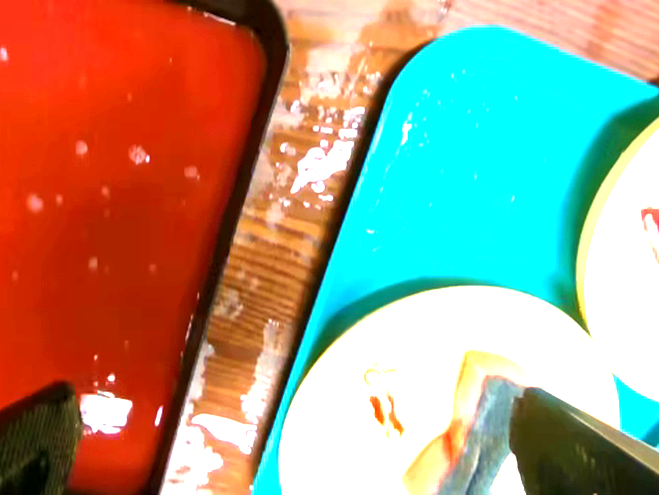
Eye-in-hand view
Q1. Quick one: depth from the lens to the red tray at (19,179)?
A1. 198 mm

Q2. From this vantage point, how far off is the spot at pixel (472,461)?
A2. 237 mm

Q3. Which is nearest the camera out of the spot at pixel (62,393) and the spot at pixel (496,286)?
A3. The spot at pixel (62,393)

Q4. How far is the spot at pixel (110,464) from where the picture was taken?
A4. 233 mm

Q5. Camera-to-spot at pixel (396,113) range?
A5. 215 mm

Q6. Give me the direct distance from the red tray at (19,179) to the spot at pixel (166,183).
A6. 68 mm

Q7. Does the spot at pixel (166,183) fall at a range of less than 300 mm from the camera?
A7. Yes

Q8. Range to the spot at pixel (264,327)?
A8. 235 mm

